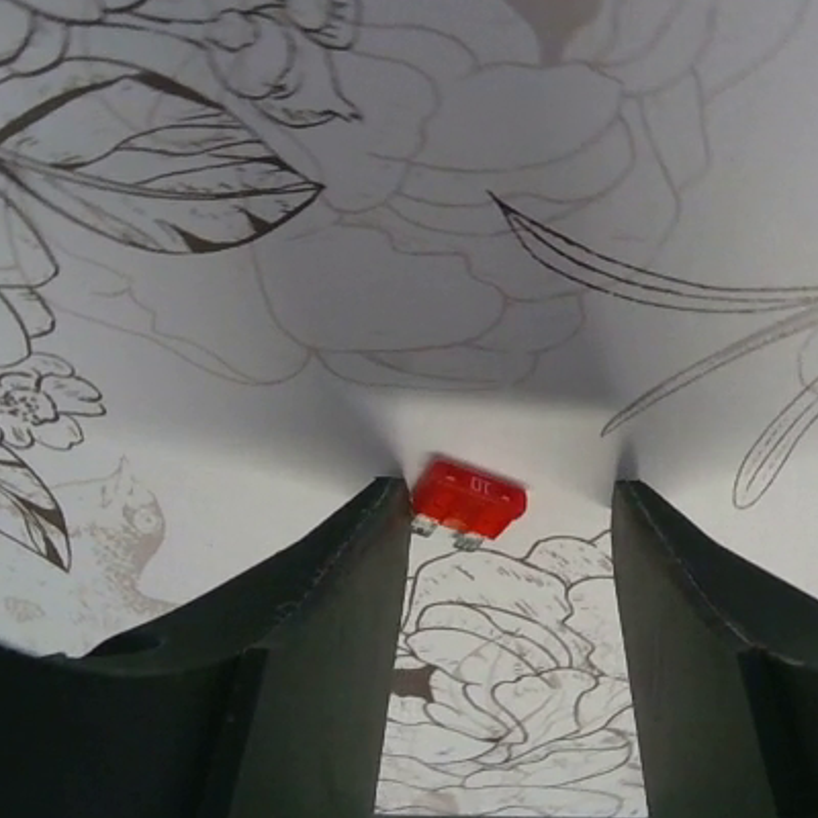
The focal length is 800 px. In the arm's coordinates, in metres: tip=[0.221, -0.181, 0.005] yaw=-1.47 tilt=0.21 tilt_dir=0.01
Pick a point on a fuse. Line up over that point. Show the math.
Fuse: pixel (459, 497)
Where the gripper would land: (482, 493)
Error right in the picture: about -0.005 m
Error up in the picture: about 0.000 m
Picture right, in the arm's axes = (cos(yaw), sin(yaw)) = (cos(-1.47), sin(-1.47)) = (0.101, -0.995)
Picture up, in the arm's axes = (-sin(yaw), cos(yaw)) = (0.995, 0.101)
Move = error right * picture right + error up * picture up = -0.005 * (0.101, -0.995) + 0.000 * (0.995, 0.101) = (-0.001, 0.005) m
New position = tip + move = (0.221, -0.181) + (-0.001, 0.005) = (0.220, -0.176) m
Distance to move = sqrt((-0.001)^2 + 0.005^2) = 0.005 m
Lined up before moving (within 0.02 m)? 0.005 < 0.02, so yes
